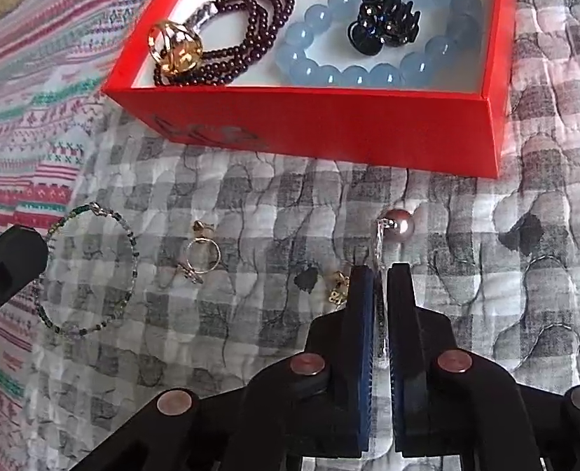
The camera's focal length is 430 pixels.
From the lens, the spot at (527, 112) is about 14.8 cm away.
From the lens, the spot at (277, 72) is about 16.9 cm away.
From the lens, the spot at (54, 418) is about 22.4 cm away.
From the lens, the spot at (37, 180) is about 37.5 cm away.
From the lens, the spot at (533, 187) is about 14.1 cm away.
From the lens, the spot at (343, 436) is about 6.9 cm away.
